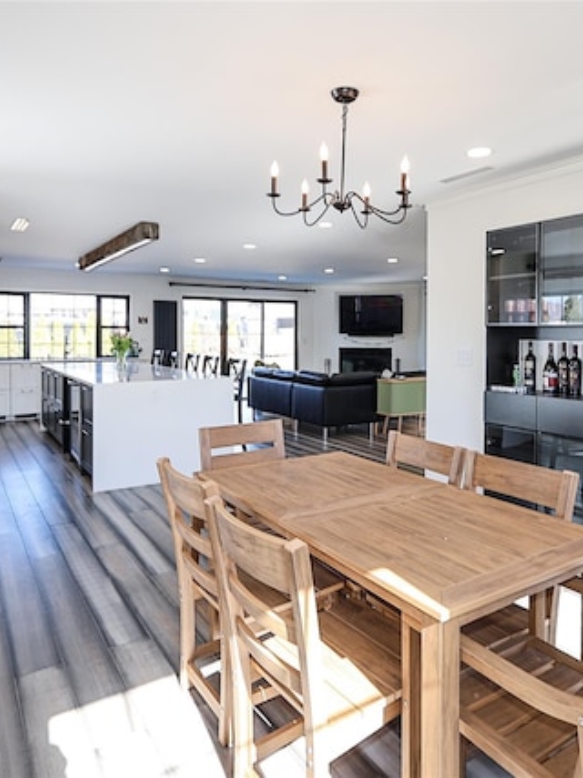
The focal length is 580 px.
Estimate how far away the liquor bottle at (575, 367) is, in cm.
371.7
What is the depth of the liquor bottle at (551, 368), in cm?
383.6
